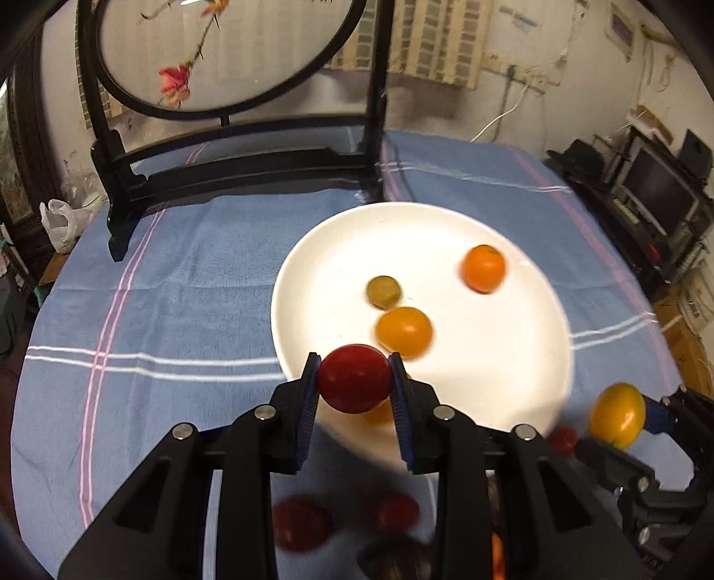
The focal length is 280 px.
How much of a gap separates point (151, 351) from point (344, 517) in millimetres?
201

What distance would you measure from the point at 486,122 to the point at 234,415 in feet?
3.96

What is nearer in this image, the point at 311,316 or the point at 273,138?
the point at 311,316

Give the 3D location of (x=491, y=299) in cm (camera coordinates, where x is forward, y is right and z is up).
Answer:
(24.4, 13.5, -0.5)

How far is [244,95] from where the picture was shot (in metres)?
0.22

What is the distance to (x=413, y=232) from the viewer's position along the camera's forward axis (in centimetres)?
27.6

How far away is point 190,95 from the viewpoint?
0.20m

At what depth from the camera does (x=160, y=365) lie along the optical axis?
18.2cm

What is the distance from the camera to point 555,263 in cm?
29.1

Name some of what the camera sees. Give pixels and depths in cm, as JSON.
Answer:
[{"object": "tomato", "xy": [355, 378], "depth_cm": 10.4}]

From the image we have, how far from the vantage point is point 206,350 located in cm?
19.7

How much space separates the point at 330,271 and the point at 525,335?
0.19 meters

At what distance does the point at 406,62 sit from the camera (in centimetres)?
59.4

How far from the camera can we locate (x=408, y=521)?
118mm

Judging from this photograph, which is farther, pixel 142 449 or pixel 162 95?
pixel 162 95

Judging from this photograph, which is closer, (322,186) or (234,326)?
(234,326)

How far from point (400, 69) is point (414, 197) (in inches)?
25.49

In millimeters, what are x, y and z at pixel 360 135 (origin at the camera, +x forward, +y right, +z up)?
(447, 14, 291)
